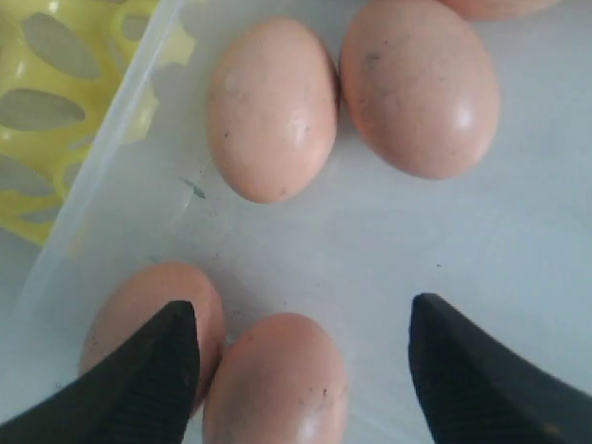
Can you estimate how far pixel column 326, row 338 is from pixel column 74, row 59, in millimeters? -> 138 millimeters
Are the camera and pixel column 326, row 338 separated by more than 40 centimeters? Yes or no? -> no
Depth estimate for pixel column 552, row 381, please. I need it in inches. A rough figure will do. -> 3 inches
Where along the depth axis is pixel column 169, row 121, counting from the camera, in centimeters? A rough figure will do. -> 19 centimeters
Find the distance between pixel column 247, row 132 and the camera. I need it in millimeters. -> 134 millimeters
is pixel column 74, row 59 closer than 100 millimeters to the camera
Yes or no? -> no
